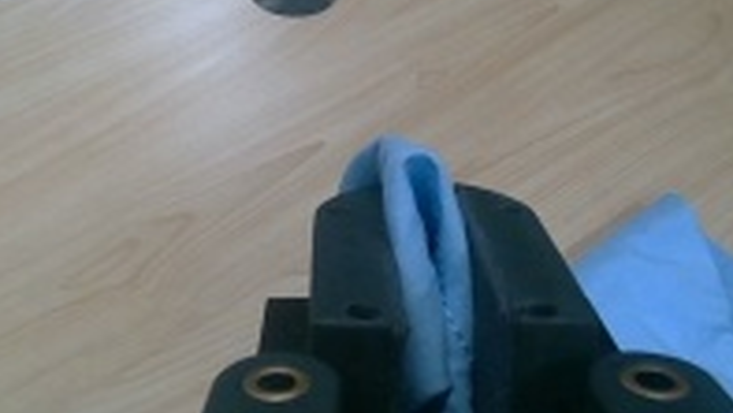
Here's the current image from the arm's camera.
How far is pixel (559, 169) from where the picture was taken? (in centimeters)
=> Around 38.0 cm.
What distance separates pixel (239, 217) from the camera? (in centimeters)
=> It's 34.4 cm away.
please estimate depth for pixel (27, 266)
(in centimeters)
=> Pixel (27, 266) sits about 31.9 cm away.
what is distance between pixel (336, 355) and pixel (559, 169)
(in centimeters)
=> I get 31.7 cm.
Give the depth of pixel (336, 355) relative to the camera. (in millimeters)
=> It's 79 mm away.
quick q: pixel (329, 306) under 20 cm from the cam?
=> yes
